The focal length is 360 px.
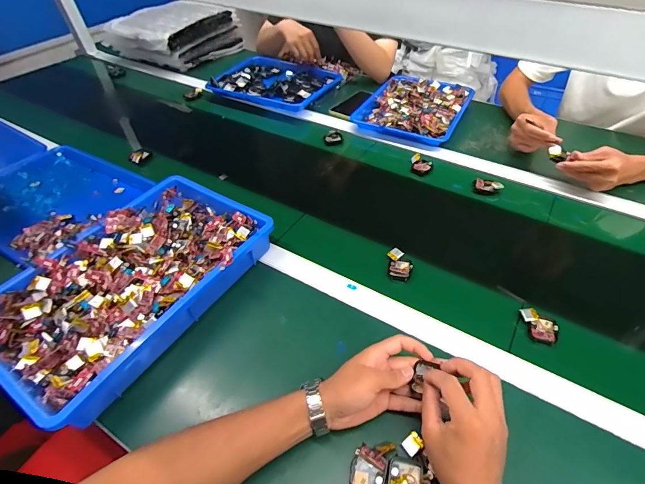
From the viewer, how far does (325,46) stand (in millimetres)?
1080

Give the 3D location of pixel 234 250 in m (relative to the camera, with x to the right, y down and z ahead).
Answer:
(-0.125, 0.013, 0.538)

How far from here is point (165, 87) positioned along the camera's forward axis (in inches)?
45.62

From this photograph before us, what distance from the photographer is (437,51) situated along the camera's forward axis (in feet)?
4.625

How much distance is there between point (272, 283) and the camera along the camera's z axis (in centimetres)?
57.0

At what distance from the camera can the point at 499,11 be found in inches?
9.88

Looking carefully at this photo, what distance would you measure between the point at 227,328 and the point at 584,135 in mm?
960

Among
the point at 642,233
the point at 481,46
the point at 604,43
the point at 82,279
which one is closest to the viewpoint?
the point at 604,43

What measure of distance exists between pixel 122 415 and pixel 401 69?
59.77 inches

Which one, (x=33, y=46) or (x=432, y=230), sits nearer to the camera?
(x=432, y=230)

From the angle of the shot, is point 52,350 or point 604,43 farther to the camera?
point 52,350

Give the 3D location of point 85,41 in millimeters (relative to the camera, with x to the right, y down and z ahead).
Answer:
(-794, -675, 1293)

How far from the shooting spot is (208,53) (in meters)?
1.185

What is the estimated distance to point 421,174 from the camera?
0.752 metres

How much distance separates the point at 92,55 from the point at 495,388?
4.969 ft

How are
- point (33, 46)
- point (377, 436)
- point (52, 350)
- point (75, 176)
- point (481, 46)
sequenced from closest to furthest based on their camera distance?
point (481, 46)
point (377, 436)
point (52, 350)
point (75, 176)
point (33, 46)

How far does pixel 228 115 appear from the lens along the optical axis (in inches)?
41.76

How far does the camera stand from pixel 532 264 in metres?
1.053

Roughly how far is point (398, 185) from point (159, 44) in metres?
0.852

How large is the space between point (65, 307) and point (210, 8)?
990 millimetres

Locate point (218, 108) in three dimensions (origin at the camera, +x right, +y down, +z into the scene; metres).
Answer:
(-0.289, -0.377, 1.053)

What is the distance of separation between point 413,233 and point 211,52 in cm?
91.1

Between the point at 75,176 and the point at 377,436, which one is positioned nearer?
the point at 377,436
